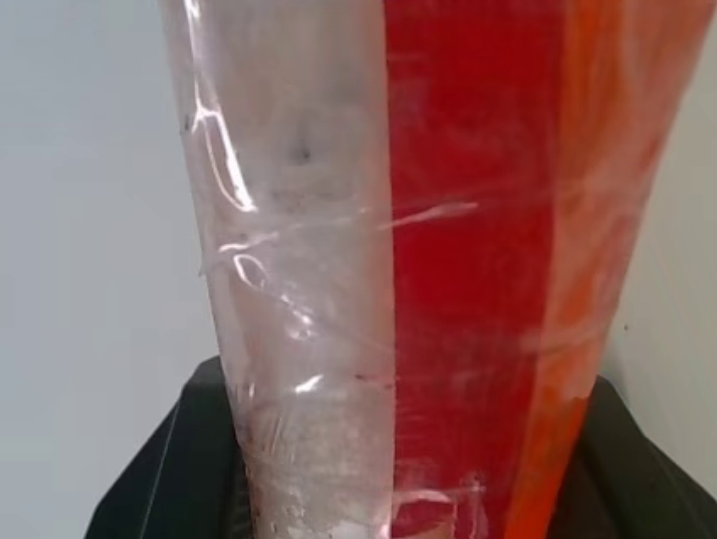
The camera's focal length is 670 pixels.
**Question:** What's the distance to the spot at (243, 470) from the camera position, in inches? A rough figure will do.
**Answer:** 3 in.

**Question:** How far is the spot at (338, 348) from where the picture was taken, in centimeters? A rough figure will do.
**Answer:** 6 cm.

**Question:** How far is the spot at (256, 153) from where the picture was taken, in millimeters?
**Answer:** 62 mm.

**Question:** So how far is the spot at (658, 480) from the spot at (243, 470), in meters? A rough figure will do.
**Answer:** 0.04 m.

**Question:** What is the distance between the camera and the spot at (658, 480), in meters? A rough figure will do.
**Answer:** 0.06 m.

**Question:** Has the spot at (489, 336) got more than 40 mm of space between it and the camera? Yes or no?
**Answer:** Yes.

